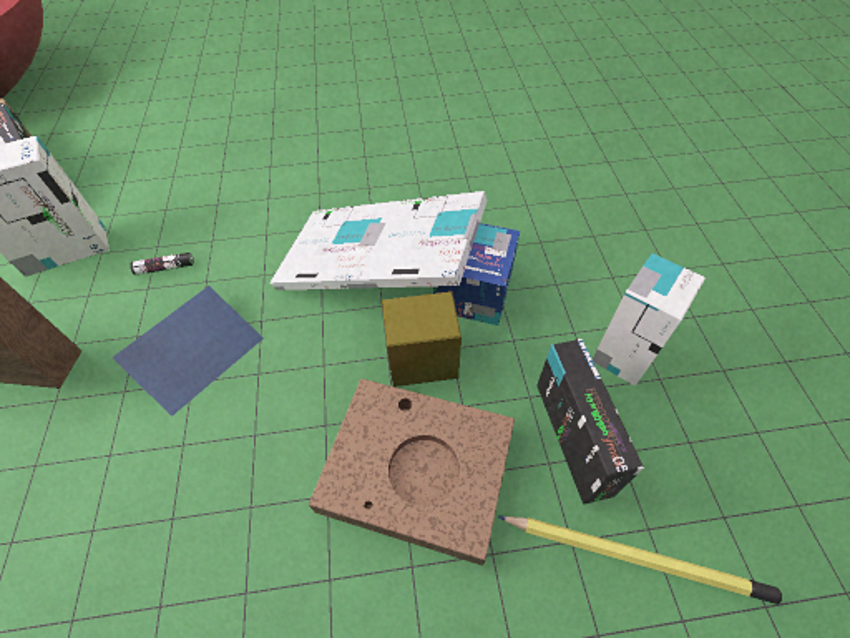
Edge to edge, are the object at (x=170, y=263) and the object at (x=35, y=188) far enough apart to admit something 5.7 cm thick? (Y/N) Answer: N.
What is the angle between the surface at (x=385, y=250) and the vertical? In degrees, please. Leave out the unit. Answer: 69
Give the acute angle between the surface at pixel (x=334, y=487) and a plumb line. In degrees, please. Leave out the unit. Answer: 90
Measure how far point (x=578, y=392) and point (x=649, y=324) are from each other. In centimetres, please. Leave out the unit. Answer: 5.9
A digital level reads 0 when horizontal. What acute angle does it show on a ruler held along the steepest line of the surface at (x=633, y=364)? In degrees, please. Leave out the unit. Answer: 90
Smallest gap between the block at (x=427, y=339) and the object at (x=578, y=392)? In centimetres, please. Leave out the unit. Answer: 5.1
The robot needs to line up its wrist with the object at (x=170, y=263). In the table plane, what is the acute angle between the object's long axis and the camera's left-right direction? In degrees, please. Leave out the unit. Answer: 13
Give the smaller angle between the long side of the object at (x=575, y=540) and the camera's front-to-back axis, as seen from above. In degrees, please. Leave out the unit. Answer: 73
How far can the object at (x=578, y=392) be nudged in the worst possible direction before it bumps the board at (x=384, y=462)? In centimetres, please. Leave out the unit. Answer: 2.5
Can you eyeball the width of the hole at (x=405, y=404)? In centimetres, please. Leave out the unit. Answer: 0.9
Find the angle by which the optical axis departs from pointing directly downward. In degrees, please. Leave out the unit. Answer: 35
